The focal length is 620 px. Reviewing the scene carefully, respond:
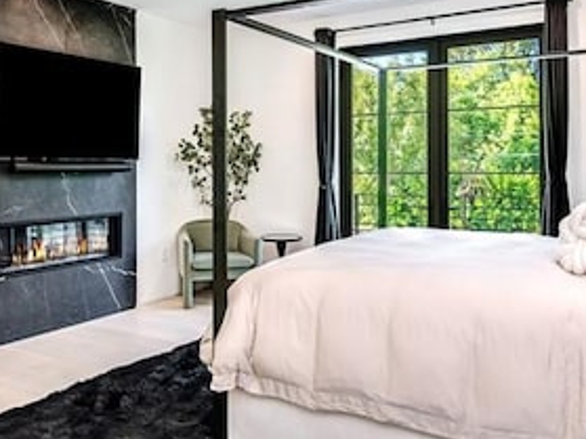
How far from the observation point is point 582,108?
4.80 m

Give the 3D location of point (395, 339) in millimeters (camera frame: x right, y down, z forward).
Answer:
(363, 427, 2295)

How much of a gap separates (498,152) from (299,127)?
183cm

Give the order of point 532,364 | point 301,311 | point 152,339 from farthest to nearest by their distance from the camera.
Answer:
point 152,339 → point 301,311 → point 532,364

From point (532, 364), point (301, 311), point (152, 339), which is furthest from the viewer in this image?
point (152, 339)

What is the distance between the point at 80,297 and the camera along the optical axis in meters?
4.95

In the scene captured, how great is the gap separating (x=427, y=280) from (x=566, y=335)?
49cm

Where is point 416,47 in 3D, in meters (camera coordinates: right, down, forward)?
(1.08, -1.54, 5.50)

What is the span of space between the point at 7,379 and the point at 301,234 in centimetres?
306

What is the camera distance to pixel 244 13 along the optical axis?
2.77 meters

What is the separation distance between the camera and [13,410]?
10.3 feet

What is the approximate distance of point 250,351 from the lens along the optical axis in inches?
102

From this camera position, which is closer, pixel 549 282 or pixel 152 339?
pixel 549 282

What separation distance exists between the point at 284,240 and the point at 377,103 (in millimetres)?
1502

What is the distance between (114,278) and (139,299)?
41cm

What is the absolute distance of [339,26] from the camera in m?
5.69

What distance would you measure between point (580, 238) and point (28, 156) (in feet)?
11.6

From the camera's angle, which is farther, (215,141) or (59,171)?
(59,171)

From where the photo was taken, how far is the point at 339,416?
2.47 m

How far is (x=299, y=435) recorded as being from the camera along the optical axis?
2.57 metres

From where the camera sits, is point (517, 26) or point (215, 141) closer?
point (215, 141)

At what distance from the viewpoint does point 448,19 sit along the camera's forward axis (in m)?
5.23

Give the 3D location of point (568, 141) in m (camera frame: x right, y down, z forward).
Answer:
(2.05, -0.59, 4.79)
